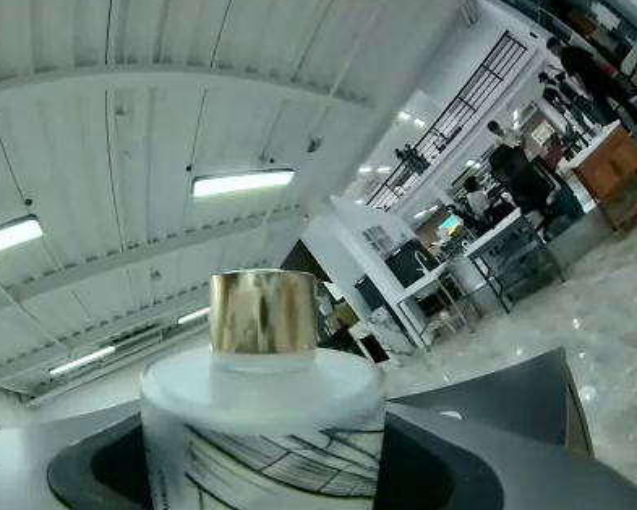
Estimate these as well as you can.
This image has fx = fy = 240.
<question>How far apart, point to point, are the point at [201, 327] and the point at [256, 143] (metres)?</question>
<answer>4.08m.</answer>
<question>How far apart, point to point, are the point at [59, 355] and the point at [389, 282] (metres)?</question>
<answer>5.17m.</answer>
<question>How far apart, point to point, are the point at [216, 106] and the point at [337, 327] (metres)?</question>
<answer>3.76m.</answer>
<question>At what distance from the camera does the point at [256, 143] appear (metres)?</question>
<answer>2.42m.</answer>
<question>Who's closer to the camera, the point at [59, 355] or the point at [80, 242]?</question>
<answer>The point at [80, 242].</answer>
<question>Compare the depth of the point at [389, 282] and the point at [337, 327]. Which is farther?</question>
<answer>The point at [337, 327].</answer>
